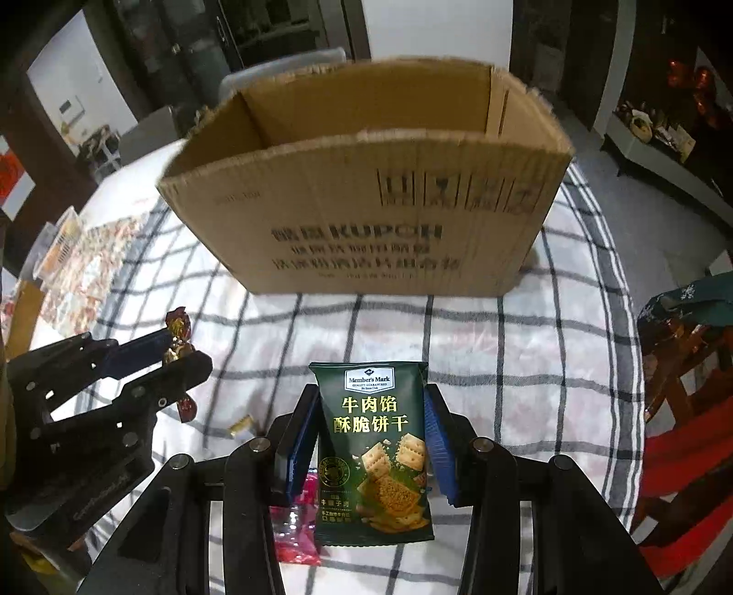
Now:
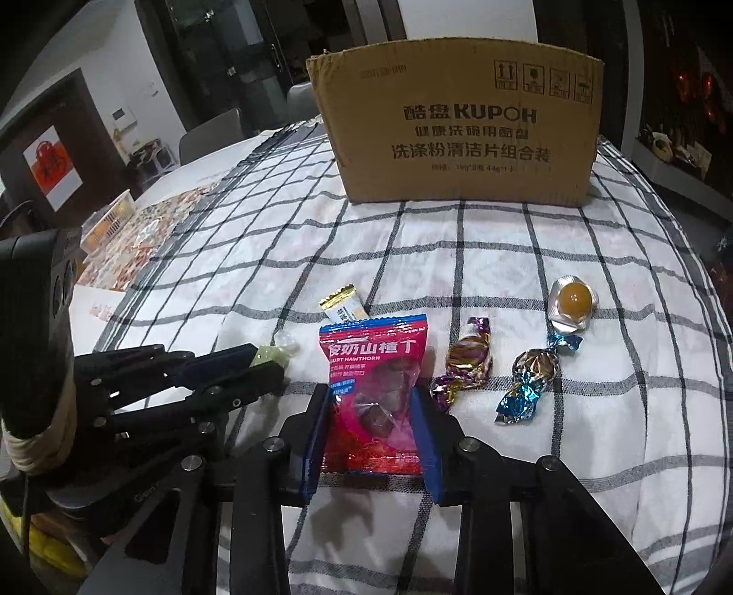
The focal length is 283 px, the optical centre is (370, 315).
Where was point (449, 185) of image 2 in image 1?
[343, 285]
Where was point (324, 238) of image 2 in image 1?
[229, 343]
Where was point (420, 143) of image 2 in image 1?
[301, 259]
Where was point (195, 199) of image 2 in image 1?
[128, 238]
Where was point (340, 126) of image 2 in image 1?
[213, 242]
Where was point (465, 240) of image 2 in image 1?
[351, 361]
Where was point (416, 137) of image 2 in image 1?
[294, 254]
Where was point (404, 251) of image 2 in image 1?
[293, 373]
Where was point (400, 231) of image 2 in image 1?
[292, 344]
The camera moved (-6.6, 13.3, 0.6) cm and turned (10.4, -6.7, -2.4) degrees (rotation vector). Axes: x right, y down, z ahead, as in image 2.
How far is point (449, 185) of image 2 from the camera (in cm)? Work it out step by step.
Match in image 1: (343, 285)
Lens distortion: too large to triangulate
Depth by eye: about 22.5 cm
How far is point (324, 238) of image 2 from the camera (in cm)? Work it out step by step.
Match in image 1: (229, 343)
Lens distortion: too large to triangulate
Depth by eye: about 24.1 cm
